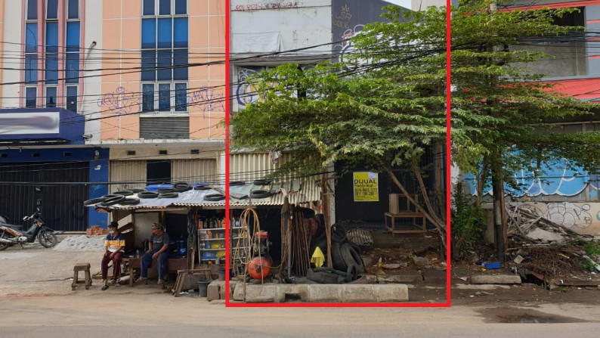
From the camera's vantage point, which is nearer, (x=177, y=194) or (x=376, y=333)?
(x=376, y=333)

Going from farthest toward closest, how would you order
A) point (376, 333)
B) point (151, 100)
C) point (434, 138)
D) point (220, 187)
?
point (151, 100) > point (220, 187) > point (434, 138) > point (376, 333)

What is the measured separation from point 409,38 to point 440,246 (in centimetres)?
593

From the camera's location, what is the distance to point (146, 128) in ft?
51.6

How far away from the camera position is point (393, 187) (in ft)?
48.5

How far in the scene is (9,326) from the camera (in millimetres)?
6883

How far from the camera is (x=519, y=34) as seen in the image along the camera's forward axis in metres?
9.74

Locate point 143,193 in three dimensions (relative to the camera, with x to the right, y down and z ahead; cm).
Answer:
(-373, 58, 1023)

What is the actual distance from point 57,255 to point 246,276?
7.77 m

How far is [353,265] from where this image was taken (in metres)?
10.1

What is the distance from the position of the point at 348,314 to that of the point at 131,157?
1151 centimetres

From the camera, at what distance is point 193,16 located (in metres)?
16.0

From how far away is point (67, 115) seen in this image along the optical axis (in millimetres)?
14883

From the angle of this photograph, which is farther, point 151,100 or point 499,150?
point 151,100

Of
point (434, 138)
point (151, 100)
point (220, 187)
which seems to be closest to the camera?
point (434, 138)

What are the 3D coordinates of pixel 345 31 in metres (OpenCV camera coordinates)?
(1.62, -4.88, 15.20)

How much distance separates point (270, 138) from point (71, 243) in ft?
30.6

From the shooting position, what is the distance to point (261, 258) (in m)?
9.34

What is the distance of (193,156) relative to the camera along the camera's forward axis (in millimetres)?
15969

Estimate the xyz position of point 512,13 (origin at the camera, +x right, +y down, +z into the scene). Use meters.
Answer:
(4.64, -3.40, 9.35)

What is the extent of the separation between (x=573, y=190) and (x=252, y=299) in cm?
1099

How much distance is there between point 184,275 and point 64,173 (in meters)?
9.84

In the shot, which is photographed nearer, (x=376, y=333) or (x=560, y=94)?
(x=376, y=333)
